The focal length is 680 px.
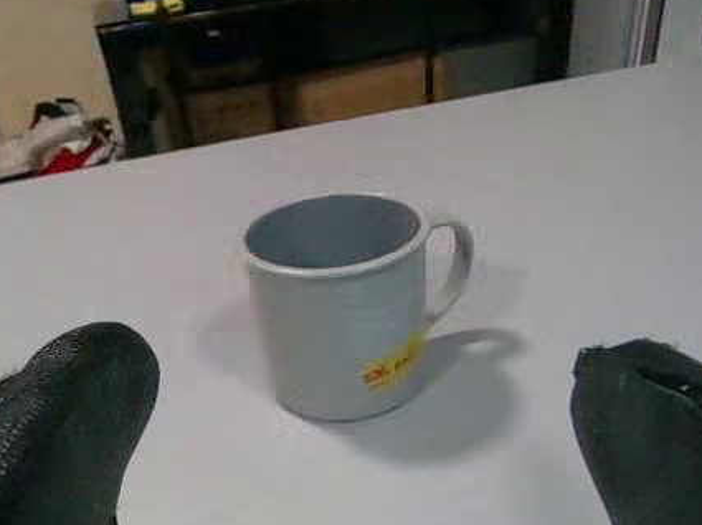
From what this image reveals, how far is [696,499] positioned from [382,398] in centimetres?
21.6

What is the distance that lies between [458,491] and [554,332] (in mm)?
117

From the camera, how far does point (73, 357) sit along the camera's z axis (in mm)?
77

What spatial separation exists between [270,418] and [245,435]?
0.014 meters

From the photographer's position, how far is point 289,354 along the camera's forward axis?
0.908ft

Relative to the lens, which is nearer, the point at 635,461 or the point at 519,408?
the point at 635,461

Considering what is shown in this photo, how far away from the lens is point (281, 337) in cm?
27.4

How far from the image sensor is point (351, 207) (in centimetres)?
31.5

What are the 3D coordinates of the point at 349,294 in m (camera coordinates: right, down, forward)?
(-0.001, 0.013, 0.254)

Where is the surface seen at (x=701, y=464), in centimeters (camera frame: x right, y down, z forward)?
(3.8, 2.2, 7.4)

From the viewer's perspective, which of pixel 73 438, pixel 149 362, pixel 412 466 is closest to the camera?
pixel 73 438

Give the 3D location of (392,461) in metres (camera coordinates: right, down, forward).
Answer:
(0.016, 0.081, 0.269)

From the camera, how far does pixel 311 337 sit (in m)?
0.267

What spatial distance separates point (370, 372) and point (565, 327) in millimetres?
120

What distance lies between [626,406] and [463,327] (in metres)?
0.264

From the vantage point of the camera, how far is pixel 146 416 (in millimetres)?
93

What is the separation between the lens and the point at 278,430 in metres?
0.289

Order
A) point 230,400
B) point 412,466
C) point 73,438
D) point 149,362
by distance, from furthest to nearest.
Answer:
point 230,400 > point 412,466 > point 149,362 > point 73,438

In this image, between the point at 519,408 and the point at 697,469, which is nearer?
the point at 697,469

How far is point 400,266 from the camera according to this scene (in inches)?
10.26

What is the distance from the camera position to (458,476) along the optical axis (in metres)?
0.260

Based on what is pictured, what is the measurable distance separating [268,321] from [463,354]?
0.346 feet

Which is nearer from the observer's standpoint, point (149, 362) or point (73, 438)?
point (73, 438)
